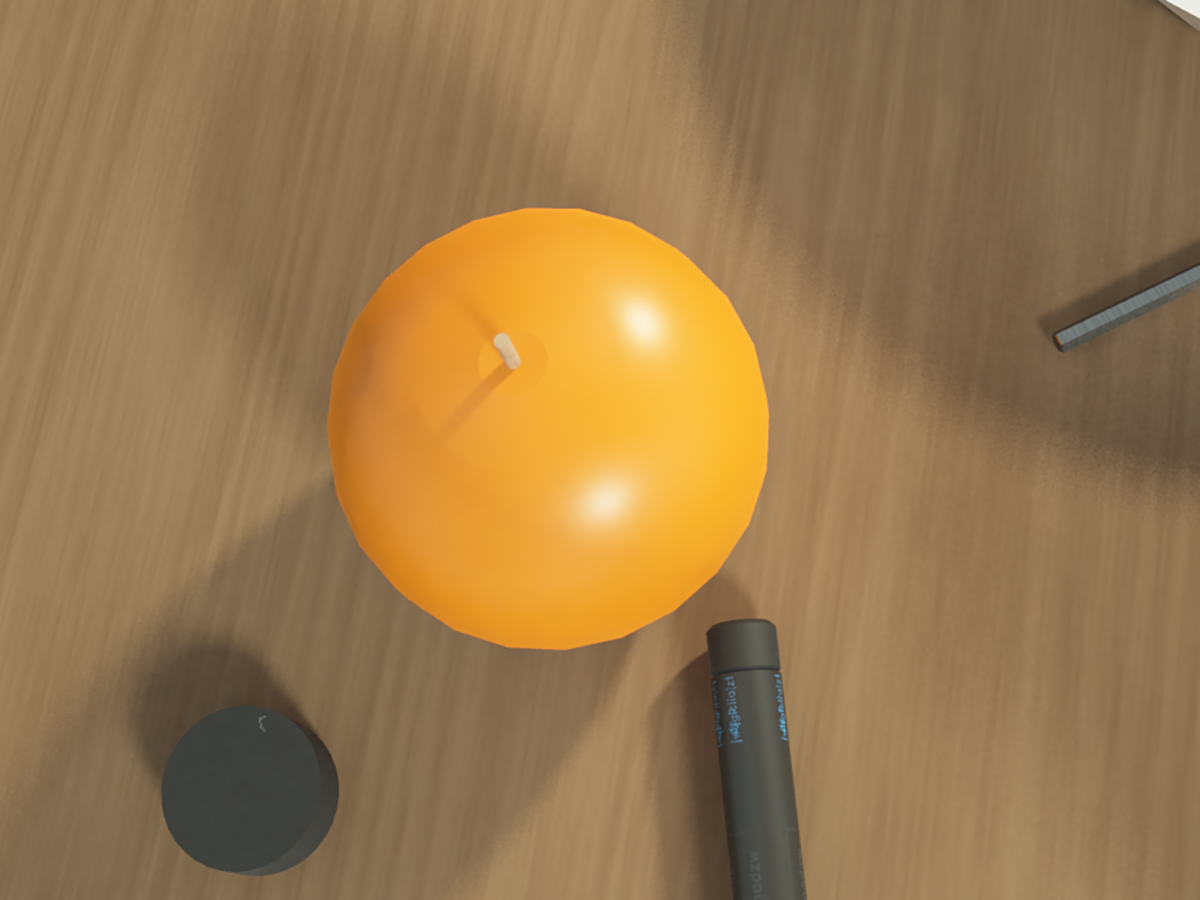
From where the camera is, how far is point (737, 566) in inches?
14.01

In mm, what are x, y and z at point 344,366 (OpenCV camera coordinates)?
(-45, -15, 314)

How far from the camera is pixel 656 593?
1.014 ft

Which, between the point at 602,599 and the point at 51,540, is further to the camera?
the point at 51,540

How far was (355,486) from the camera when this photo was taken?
12.18 inches

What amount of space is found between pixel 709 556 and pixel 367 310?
0.074 meters

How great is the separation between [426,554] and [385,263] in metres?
0.103

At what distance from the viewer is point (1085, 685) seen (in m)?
0.340

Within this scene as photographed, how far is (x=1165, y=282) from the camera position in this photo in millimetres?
357

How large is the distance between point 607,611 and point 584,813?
0.190 ft

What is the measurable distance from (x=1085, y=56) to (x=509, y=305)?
0.504 ft

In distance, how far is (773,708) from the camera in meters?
0.335

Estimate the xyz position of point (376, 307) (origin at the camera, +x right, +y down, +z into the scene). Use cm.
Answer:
(-3.9, -2.5, 31.4)

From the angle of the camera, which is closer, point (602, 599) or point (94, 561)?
point (602, 599)

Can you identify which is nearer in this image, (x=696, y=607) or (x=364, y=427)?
(x=364, y=427)

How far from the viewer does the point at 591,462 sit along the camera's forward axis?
0.958ft

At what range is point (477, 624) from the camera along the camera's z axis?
31.3 cm
